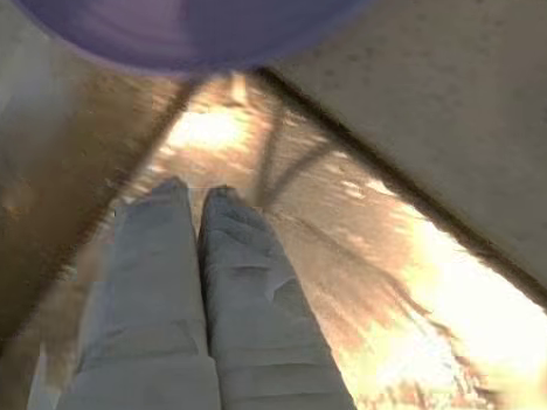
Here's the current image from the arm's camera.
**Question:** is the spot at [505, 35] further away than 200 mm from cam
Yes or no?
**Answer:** Yes.

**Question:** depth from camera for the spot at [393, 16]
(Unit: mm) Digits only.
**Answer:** 313

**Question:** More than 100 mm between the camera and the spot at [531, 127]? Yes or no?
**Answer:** Yes.

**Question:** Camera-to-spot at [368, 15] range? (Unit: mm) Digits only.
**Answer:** 314

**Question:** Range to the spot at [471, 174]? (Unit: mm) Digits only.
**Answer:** 310

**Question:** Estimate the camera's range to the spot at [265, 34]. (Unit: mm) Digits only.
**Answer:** 300

